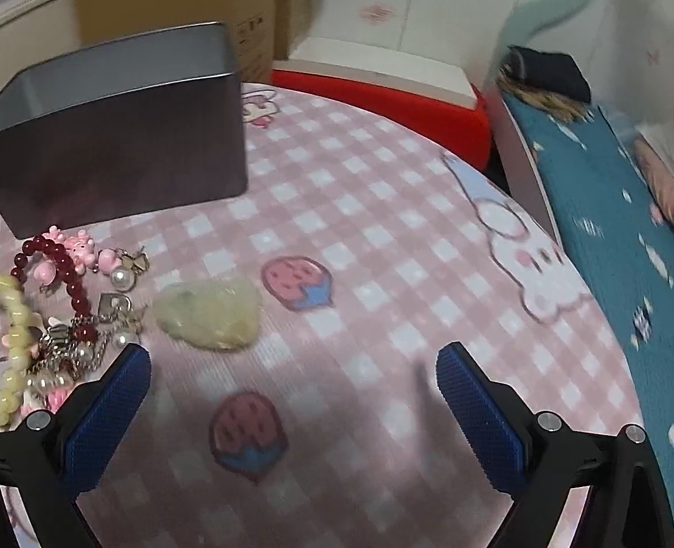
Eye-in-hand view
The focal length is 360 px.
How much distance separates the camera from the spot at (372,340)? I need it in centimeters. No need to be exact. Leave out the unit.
14
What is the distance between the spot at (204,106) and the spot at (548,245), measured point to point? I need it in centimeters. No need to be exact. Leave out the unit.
20
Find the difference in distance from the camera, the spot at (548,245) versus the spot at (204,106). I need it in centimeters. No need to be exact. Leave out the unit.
6
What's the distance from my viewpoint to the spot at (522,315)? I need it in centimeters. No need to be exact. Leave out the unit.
16
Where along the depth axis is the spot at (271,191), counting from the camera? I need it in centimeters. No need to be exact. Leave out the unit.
18
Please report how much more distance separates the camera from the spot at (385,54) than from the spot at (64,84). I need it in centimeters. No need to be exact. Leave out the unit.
99
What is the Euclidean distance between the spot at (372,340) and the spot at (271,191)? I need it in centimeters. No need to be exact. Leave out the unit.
9
